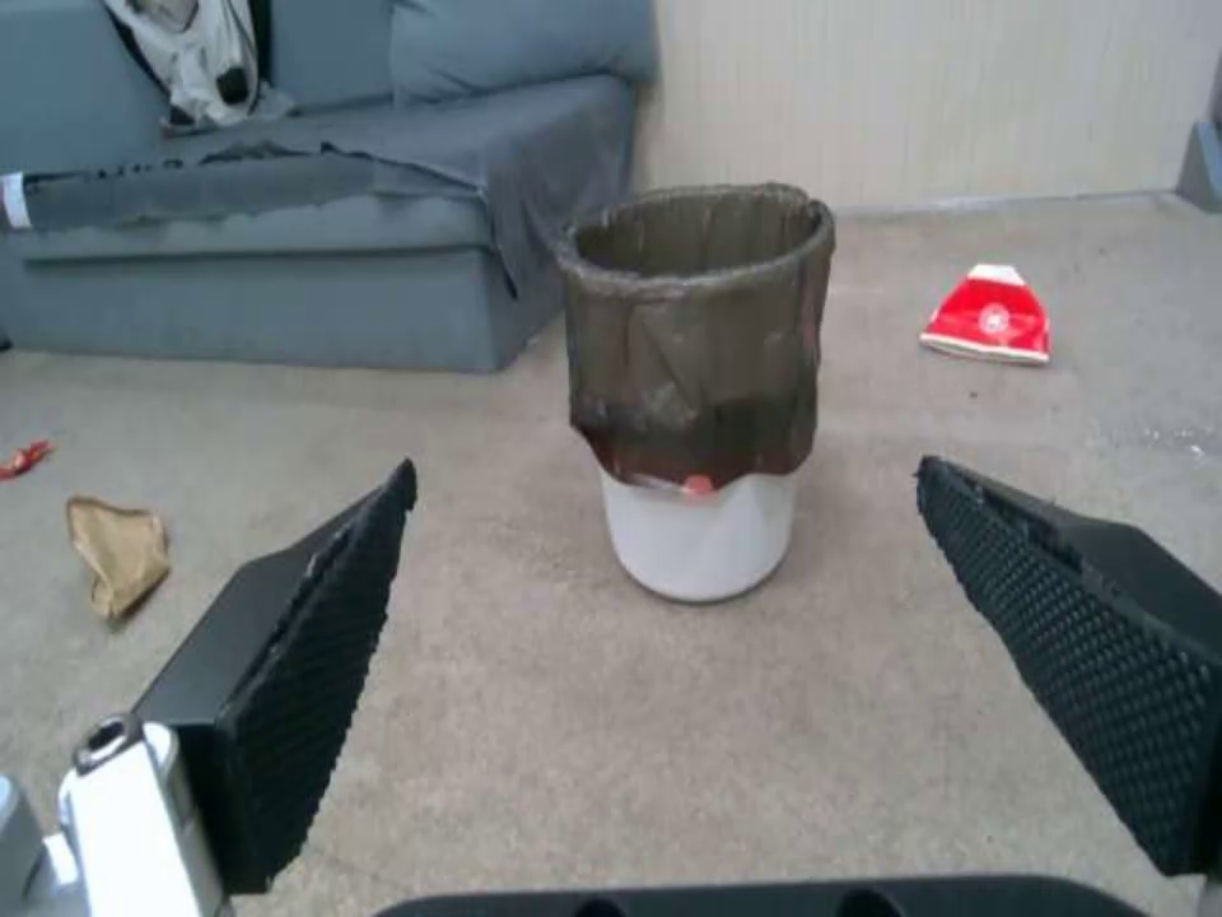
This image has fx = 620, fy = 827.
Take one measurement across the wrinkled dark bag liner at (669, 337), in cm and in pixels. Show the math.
Actual size ≈ 19.9 cm
Opposite edges: (567, 340), (818, 334)
Apparent size = √((818 − 567)² + (340 − 334)²) = 251 px
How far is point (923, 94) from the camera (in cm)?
140.6
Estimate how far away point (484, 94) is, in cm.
149.0
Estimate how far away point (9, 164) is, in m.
1.38
